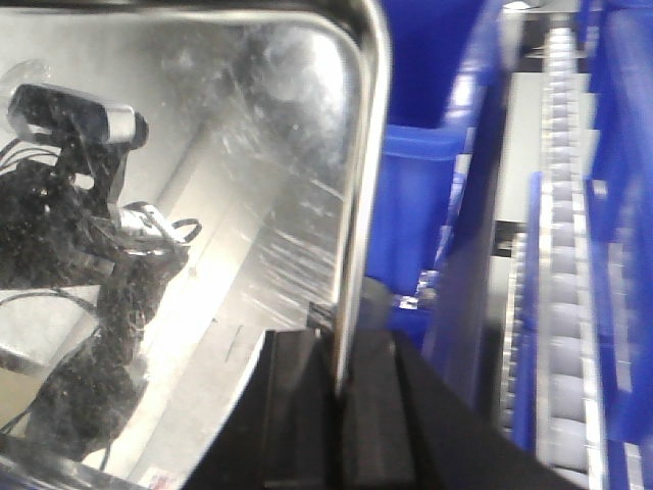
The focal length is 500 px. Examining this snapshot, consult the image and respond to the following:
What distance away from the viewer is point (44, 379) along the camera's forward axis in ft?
0.694

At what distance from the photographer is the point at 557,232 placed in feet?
1.646

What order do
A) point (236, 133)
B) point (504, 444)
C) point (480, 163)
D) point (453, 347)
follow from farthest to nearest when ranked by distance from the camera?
1. point (480, 163)
2. point (453, 347)
3. point (236, 133)
4. point (504, 444)

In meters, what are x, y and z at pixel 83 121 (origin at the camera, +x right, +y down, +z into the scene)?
(-0.088, -0.039, 0.185)

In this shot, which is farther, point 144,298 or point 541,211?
point 541,211

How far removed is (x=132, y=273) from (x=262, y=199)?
0.203ft

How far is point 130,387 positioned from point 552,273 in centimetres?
38.7

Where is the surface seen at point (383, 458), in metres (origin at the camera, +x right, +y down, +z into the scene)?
(0.009, 0.037, 0.080)

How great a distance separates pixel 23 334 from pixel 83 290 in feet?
0.121

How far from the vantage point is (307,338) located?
0.111m

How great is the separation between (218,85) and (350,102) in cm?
5.1

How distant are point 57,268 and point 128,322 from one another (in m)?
0.035

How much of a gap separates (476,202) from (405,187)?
0.140 meters

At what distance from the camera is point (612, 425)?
30.4 centimetres

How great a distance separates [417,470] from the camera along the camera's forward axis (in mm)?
76

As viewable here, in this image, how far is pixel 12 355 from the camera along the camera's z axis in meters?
0.208

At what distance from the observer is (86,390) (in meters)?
0.202

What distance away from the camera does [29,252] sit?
0.637 ft

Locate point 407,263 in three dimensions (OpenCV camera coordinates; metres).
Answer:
(0.070, 0.030, 0.426)

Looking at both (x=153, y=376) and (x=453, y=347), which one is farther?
(x=453, y=347)

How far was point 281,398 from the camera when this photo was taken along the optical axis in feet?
0.303

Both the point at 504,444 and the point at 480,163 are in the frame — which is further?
the point at 480,163

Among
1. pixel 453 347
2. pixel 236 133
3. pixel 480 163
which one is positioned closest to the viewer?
pixel 236 133
